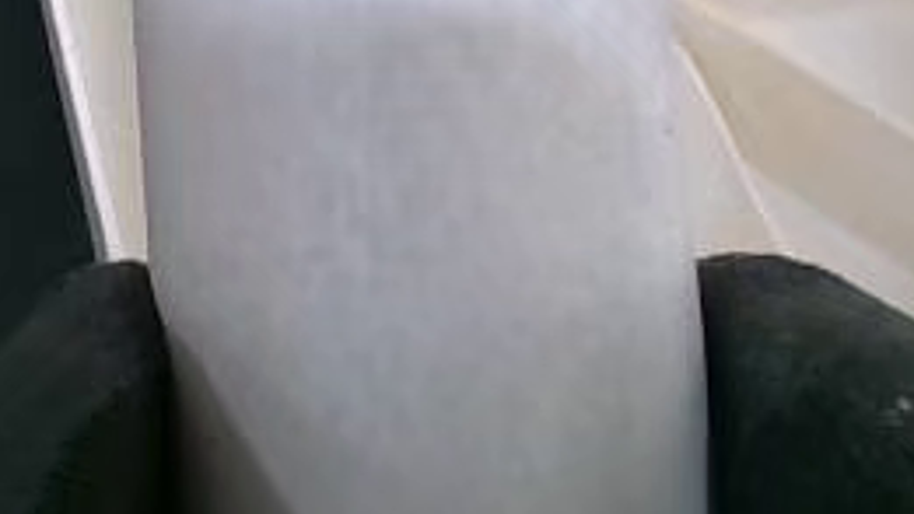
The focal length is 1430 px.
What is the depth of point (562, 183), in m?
0.084
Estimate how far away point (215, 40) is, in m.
0.088
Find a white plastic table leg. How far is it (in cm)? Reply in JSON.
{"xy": [404, 54], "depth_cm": 8.4}
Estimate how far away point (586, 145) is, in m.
0.085
